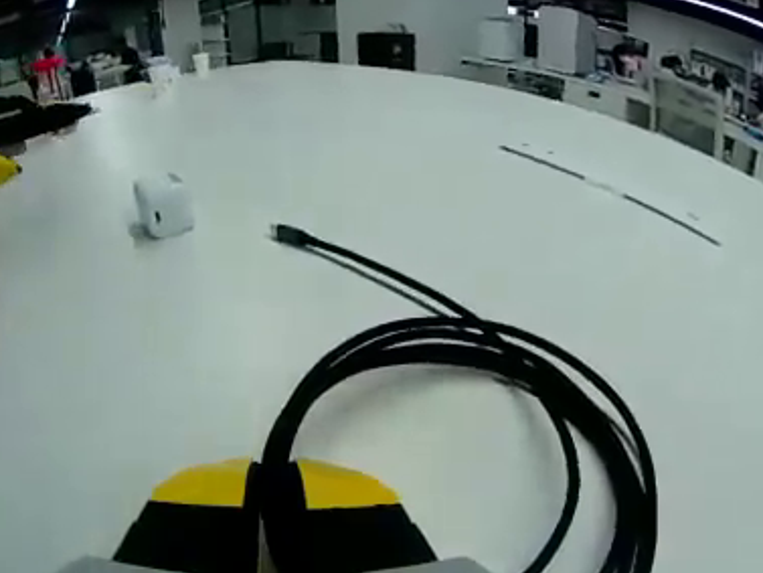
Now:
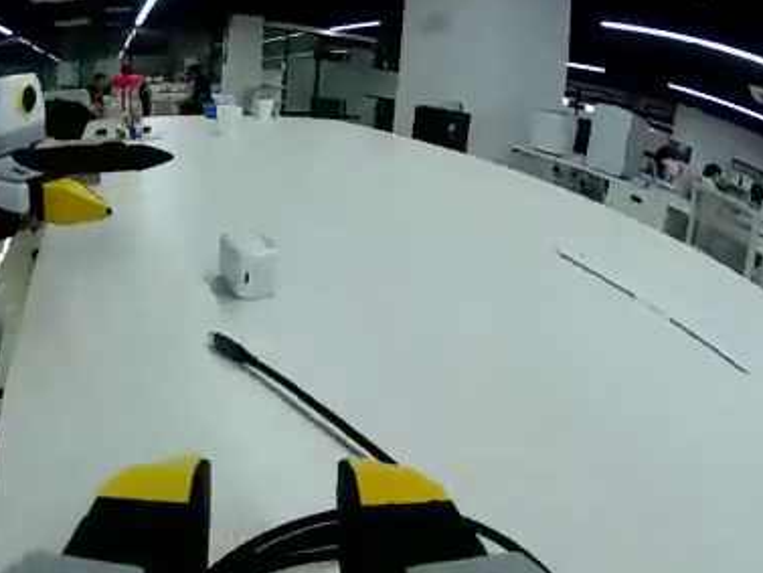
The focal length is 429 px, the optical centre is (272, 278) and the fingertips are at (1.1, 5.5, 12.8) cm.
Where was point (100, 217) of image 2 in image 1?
[10, 177]
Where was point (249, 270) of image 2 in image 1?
[159, 208]
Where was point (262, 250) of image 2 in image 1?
[169, 186]
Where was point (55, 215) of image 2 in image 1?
out of view
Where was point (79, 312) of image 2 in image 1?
[11, 285]
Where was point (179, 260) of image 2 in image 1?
[97, 214]
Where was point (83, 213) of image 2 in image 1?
out of view
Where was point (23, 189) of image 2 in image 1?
out of view
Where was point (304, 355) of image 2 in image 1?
[221, 280]
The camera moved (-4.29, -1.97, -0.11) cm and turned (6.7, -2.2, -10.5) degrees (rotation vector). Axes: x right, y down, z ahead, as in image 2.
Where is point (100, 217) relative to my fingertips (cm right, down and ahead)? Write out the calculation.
In image 1: (10, 177)
Lens distortion: too large to triangulate
Depth ≈ 26.1 cm
Right of the camera ≈ -11.2 cm
Down from the camera ≈ -4.0 cm
Offset = (right, down, depth) - fingertips = (-11.2, -4.0, 26.1) - (1.1, 5.5, 12.8) = (-12.3, -9.5, 13.3) cm
Would the fingertips close on that exact spot? no
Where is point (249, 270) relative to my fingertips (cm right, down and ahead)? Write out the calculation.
In image 1: (159, 208)
Lens distortion: small
With the camera's turn undone = (159, 208) rotated by (-6.7, 2.2, 10.5) degrees = (188, 241)
Shift in x = 188 - 249 = -61 px
Pixels from centre = 188 - 272 = -84 px
Depth = (focal length * move right - pixels from centre * move ahead) / shift = (429 * (-4.29) - (-84) * (-0.11)) / (-61) = (-1840.41 - 9.24) / (-61) = -1849.65 / (-61) = 30.3 cm
Right of the camera = (x - centre x) * depth / focal length = (249 - 272) * 30.3 / 429 = -1.6 cm
Down from the camera = (y - centre y) * depth / focal length = (270 - 278) * 30.3 / 429 = -0.6 cm
Offset = (right, down, depth) - fingertips = (-1.6, -0.6, 30.3) - (1.1, 5.5, 12.8) = (-2.7, -6.1, 17.5) cm
Would the fingertips close on that exact spot? no
